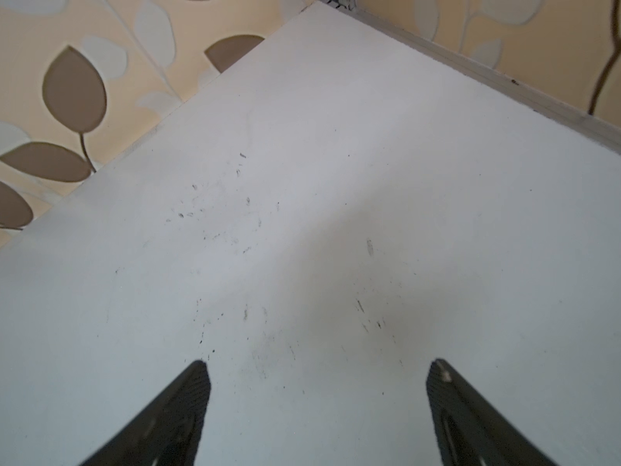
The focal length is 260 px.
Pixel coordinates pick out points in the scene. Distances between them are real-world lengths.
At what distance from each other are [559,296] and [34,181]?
673 mm

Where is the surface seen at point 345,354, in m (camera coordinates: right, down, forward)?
(0.026, 0.082, 0.190)

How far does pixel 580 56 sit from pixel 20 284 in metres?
0.714

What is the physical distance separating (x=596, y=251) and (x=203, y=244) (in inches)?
12.73

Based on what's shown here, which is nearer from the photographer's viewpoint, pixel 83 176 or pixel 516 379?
pixel 516 379

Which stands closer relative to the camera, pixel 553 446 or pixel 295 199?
pixel 553 446

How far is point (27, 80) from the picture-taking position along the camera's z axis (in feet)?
1.172

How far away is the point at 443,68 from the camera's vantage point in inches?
10.64

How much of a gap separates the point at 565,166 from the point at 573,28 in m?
0.124

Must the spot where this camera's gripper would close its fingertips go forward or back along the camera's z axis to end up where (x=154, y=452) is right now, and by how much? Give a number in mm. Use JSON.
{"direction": "back", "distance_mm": 25}

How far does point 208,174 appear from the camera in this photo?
1.110 feet

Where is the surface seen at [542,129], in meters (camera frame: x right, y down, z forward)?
(0.187, -0.078, 0.206)

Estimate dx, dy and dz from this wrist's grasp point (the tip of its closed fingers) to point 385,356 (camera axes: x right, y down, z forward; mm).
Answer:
(50, 30, 85)

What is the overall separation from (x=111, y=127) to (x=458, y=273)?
1.754ft

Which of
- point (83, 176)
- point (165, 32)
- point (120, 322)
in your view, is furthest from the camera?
point (83, 176)

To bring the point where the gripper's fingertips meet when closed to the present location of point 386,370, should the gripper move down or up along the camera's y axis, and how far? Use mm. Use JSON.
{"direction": "down", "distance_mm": 38}

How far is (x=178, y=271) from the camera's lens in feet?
0.931

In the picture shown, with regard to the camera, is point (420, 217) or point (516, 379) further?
point (420, 217)

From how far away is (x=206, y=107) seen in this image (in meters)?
0.417

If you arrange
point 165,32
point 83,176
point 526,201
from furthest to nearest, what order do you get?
point 83,176
point 165,32
point 526,201

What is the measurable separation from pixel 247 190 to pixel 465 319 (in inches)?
9.35

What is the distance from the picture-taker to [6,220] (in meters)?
0.447

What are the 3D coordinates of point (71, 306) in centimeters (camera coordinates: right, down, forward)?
(-28.9, 8.3, 32.2)

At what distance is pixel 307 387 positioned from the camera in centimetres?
19.0

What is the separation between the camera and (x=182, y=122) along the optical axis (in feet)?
1.389

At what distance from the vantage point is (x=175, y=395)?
79 millimetres

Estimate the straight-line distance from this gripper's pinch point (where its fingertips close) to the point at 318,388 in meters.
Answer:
0.106
